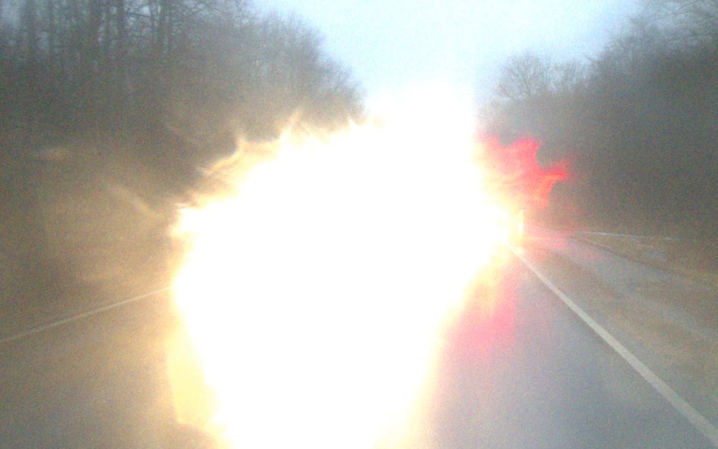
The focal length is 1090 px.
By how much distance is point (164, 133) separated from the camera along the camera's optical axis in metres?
48.0

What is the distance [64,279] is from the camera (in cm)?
2938

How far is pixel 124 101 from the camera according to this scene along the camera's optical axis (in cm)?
3214

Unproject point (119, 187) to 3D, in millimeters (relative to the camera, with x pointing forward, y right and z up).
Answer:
(45187, -9556, 1463)

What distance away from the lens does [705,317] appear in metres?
8.65

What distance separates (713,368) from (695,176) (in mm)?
33806

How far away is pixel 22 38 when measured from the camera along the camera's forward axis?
33139mm

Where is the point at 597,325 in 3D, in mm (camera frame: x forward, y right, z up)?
(13348, 2966, -1206)

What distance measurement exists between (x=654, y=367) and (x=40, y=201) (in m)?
29.9

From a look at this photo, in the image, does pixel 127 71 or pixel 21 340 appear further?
pixel 127 71

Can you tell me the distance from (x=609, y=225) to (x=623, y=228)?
2.81ft

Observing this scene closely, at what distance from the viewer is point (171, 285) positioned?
21.2 m

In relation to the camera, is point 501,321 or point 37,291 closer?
point 501,321

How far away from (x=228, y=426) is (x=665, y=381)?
3737 mm

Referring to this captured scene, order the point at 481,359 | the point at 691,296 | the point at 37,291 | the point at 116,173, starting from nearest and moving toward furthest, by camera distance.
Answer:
the point at 691,296
the point at 481,359
the point at 37,291
the point at 116,173

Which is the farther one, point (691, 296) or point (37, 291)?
point (37, 291)

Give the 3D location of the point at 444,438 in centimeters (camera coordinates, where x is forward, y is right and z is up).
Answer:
(686, 54, -128)

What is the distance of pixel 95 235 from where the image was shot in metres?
33.3

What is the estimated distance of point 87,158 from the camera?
1604 inches

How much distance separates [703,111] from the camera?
151ft

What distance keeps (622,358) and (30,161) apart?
29427 mm

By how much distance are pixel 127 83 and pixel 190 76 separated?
27.1 feet

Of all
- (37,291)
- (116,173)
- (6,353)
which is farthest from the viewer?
(116,173)
